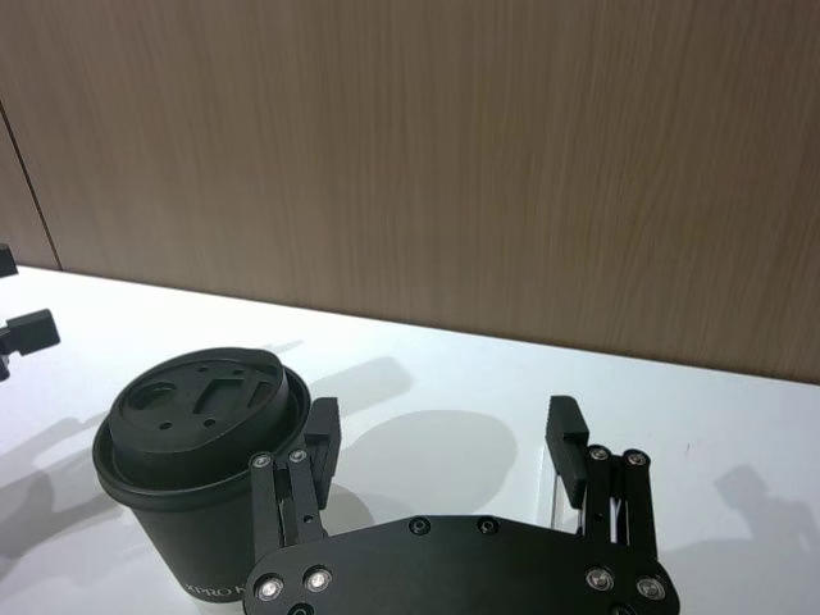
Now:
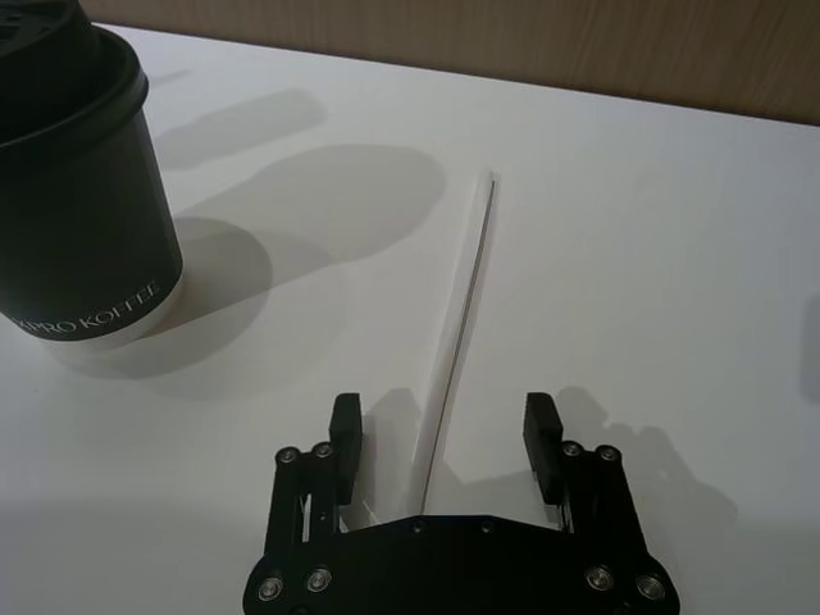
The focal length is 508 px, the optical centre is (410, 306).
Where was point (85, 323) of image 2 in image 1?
[238, 589]
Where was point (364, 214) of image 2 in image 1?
[449, 478]
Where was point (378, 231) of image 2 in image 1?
[462, 496]
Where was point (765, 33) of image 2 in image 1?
[773, 319]
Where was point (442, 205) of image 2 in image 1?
[514, 470]
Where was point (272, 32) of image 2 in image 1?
[366, 307]
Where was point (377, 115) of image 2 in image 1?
[454, 382]
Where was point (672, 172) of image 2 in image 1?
[713, 436]
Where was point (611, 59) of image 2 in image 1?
[646, 333]
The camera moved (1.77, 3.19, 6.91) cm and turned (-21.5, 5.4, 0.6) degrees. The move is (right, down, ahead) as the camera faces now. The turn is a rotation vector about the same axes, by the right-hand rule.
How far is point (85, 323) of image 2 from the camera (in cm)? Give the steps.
In image 1: (238, 589)
Lens distortion: small
With the camera's turn undone = (238, 589) rotated by (21.5, -5.4, -0.6) degrees = (209, 381)
Shift in x = 209 − 85 = 124 px
Pixels from centre = 209 − 410 = -201 px
Depth = (focal length × move right − pixels from centre × move ahead) / shift = (508 × 1.77 − (-201) × 6.91) / 124 = (899.16 − (-1388.91)) / 124 = 2288.07 / 124 = 18.5 cm
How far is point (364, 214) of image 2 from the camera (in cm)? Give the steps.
In image 1: (449, 478)
Lens distortion: small
With the camera's turn undone = (449, 478) rotated by (21.5, -5.4, -0.6) degrees = (400, 281)
Shift in y = 281 − 214 = 67 px
Pixels from centre = 281 − 306 = -25 px
Depth = (focal length × move down − pixels from centre × move ahead) / shift = (508 × 3.19 − (-25) × 6.91) / 67 = (1620.52 − (-172.75)) / 67 = 1793.27 / 67 = 26.8 cm
